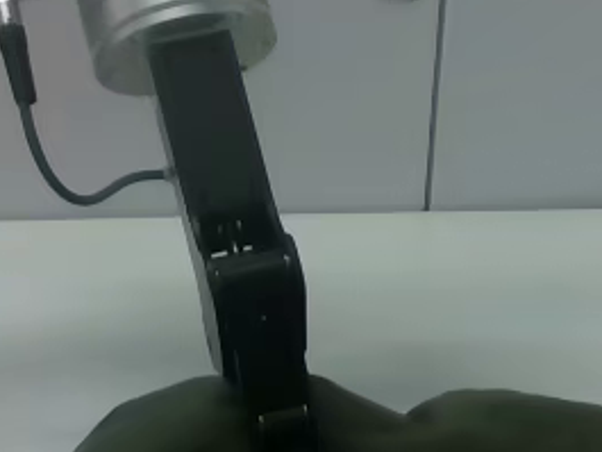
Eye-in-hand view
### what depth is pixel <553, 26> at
roughly 78.2 centimetres

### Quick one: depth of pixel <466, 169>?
roughly 80.0 centimetres

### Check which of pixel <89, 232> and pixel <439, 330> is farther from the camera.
pixel <89, 232>

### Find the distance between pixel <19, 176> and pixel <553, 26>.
roughly 30.7 centimetres

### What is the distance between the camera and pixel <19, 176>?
roughly 74.6 centimetres

